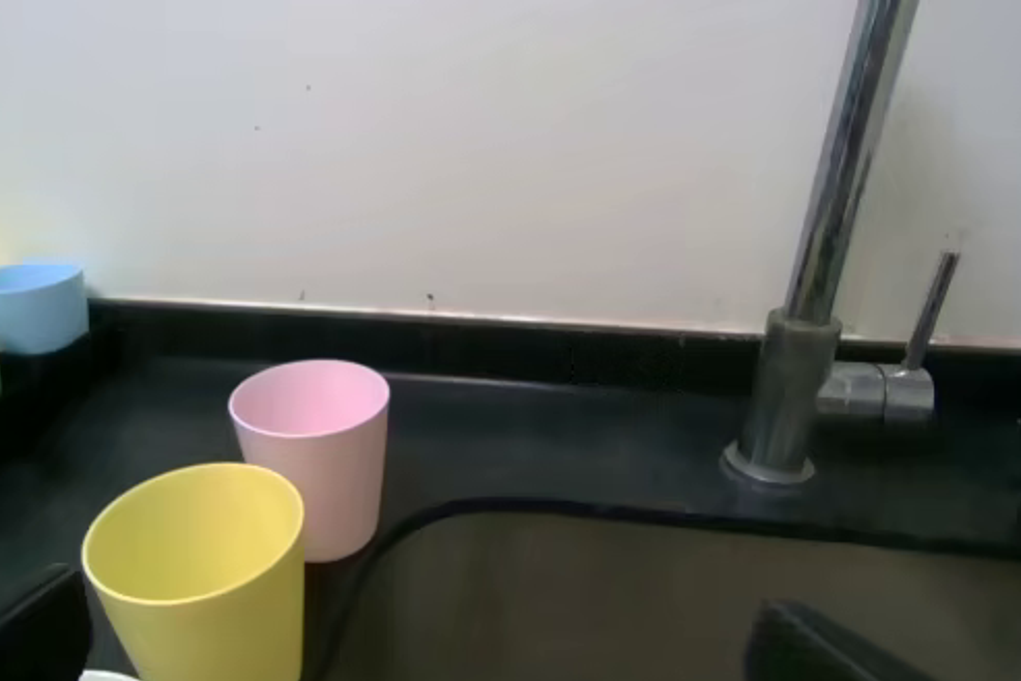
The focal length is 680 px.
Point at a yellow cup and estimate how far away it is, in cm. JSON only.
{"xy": [193, 555], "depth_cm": 27.5}
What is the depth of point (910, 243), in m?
0.423
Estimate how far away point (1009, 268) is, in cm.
41.9
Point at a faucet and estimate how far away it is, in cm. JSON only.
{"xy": [808, 386], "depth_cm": 35.2}
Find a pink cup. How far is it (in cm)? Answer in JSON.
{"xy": [307, 406], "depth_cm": 34.8}
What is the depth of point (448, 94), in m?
0.428
